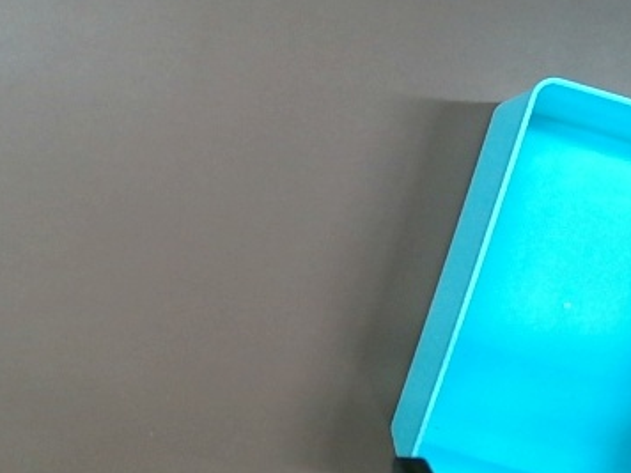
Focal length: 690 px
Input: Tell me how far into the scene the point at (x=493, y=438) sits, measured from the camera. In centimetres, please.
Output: 61.6 centimetres
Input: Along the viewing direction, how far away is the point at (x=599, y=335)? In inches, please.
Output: 24.1 inches
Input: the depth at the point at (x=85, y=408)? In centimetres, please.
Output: 58.6 centimetres
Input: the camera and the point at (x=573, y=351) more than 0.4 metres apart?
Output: yes
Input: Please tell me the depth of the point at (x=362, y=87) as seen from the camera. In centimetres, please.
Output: 57.2 centimetres
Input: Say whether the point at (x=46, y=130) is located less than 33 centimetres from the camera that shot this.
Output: no
